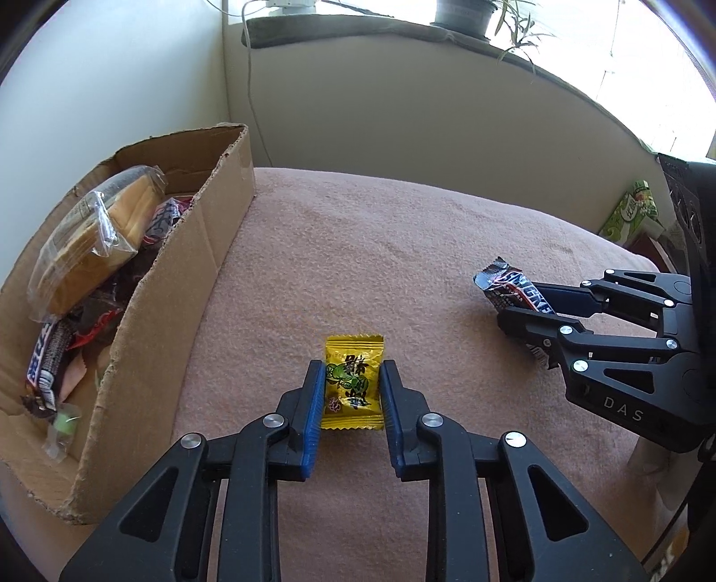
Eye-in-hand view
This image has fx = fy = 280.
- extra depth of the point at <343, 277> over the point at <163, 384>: 0.07 m
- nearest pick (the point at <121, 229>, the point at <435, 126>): the point at <121, 229>
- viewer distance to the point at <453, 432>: 0.07 m
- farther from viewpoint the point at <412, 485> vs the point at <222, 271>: the point at <222, 271>
